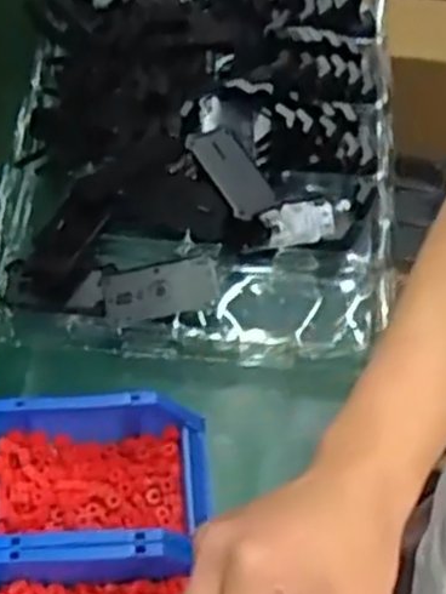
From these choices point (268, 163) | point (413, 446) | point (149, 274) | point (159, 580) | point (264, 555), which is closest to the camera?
point (264, 555)

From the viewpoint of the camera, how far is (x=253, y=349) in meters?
0.763

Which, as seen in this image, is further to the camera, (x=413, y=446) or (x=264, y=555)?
(x=413, y=446)

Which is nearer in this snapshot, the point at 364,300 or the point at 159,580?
the point at 159,580

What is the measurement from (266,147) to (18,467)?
0.407 metres

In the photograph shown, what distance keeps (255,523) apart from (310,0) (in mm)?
759

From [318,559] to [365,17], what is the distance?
75.9 cm

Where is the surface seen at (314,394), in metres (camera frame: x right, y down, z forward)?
(0.079, 0.086, 0.758)

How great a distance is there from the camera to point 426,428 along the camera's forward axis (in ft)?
1.245

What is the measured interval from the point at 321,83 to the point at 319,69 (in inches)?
0.54

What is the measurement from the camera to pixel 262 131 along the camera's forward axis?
882 millimetres

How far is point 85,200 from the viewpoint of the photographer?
82.5 centimetres

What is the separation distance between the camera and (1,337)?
29.56 inches

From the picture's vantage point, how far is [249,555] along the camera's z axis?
1.089 feet

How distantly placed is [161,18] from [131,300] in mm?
303

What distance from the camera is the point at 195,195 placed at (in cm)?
82.7

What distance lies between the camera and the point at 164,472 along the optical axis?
2.208 feet

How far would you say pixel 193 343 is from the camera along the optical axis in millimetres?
755

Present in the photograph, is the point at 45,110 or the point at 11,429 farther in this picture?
the point at 45,110

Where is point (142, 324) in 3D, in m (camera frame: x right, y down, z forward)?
(-0.071, 0.024, 0.755)

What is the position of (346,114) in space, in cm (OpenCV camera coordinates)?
(11.9, -17.7, 89.6)

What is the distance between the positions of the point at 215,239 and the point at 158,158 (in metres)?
0.109

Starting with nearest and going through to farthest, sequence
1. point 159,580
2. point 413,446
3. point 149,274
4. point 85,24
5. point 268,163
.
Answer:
1. point 413,446
2. point 159,580
3. point 149,274
4. point 268,163
5. point 85,24
